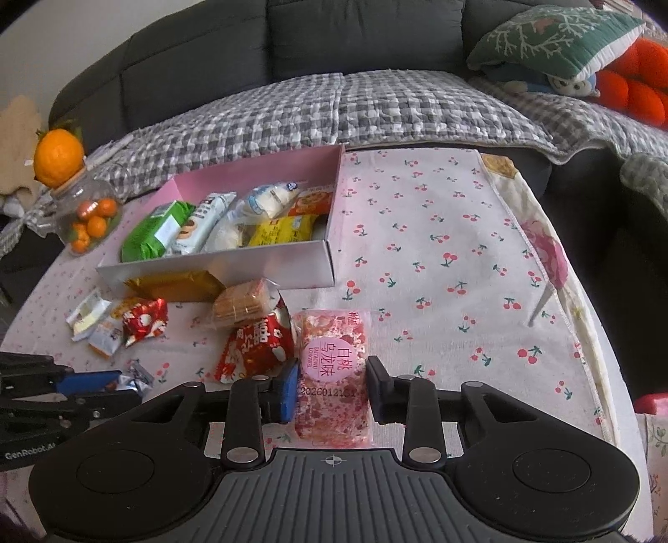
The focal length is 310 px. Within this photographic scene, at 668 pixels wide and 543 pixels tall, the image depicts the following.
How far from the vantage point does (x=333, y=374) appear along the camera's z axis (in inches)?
5.17

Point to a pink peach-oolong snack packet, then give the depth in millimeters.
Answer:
(334, 334), 142 millimeters

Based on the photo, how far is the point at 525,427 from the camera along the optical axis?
0.058 metres

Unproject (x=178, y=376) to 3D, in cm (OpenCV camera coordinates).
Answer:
(-11.6, 6.6, 20.6)

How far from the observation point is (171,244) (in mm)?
280

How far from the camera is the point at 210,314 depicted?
0.806 ft

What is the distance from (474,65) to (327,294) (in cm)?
81.2

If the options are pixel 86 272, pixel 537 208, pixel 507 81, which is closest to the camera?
pixel 537 208

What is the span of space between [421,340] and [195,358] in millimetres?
165

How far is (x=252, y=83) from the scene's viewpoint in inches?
30.04

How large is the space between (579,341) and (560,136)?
372 mm

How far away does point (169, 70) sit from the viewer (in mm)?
740

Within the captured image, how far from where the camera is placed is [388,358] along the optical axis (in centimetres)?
19.4

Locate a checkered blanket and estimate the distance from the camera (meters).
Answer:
(334, 109), 0.408 meters

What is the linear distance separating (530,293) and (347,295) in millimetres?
145

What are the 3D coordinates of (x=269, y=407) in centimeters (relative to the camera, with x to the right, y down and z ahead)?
(-2.1, 3.8, 9.4)

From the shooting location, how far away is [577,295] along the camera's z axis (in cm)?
19.4

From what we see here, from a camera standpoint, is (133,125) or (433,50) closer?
(433,50)

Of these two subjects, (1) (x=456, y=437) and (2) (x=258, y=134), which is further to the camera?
(2) (x=258, y=134)
